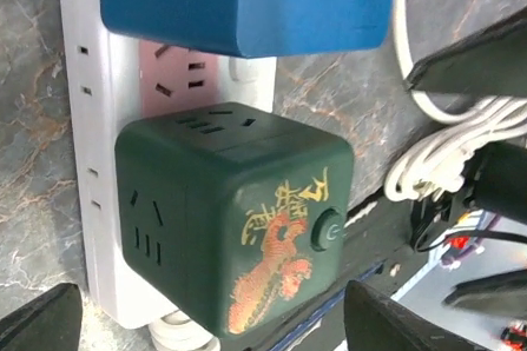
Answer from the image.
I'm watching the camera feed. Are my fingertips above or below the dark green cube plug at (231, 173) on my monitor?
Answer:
below
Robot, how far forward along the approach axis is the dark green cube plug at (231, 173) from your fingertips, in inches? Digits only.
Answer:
0.6
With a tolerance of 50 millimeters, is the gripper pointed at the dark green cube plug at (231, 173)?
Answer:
yep
